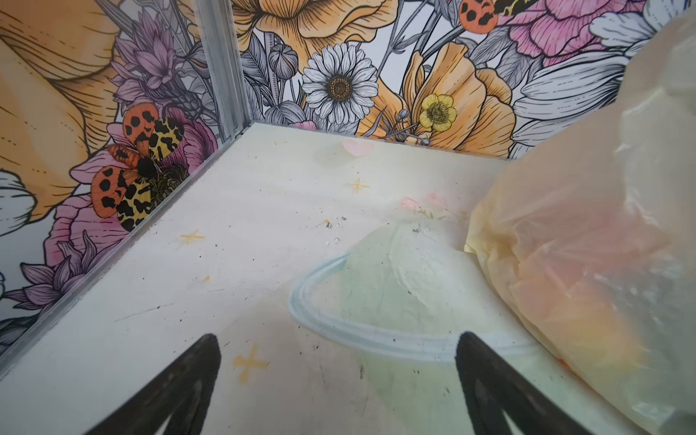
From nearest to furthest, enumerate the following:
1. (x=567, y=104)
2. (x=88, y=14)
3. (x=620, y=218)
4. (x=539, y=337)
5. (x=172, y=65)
(x=620, y=218) < (x=539, y=337) < (x=88, y=14) < (x=172, y=65) < (x=567, y=104)

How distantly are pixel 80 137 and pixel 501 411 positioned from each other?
361 millimetres

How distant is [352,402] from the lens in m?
0.160

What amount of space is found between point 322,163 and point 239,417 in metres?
0.277

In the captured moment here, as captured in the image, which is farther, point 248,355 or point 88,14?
point 88,14

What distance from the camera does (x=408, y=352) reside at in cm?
18.3

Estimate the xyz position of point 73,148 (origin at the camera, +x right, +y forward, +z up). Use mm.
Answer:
(-253, 232, 54)

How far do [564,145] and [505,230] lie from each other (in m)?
0.072

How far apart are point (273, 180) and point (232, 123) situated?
0.209m

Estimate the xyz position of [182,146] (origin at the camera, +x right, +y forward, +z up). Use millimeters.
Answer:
(-234, 366, 88)

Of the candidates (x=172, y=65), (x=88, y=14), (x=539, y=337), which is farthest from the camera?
(x=172, y=65)

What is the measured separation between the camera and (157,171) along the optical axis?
32.9 cm

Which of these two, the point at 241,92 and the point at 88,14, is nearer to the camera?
the point at 88,14

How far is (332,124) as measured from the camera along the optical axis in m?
0.457

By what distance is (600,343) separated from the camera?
0.498 ft

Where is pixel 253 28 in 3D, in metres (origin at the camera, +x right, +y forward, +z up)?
(-0.135, 0.384, 0.266)

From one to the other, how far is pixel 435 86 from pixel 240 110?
13.35 inches

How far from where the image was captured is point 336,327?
0.193 m

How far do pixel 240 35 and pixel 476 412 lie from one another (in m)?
0.495

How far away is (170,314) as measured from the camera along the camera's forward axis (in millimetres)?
193

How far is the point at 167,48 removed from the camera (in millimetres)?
313

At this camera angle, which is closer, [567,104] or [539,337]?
[539,337]

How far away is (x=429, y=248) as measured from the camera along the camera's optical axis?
25.4 cm
